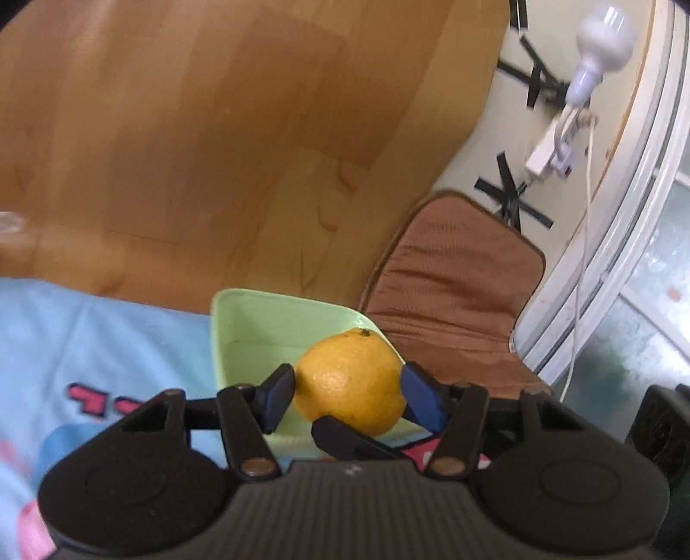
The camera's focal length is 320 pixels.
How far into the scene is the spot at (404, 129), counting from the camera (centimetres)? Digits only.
30.8
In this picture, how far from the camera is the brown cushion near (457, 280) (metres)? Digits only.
0.469
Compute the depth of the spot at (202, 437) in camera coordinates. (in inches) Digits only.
7.7
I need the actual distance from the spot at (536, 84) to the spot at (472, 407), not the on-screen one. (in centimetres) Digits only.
48.5
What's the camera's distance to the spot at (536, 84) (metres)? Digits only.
0.336
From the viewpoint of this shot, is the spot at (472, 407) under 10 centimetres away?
yes
